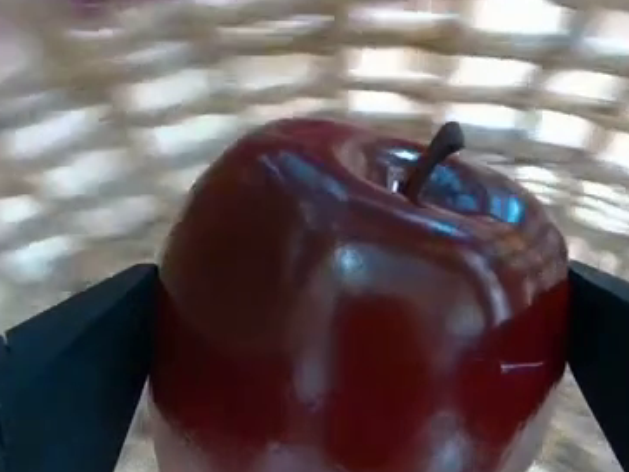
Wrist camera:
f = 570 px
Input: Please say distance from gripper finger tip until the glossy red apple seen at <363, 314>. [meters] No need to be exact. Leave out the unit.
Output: 0.03
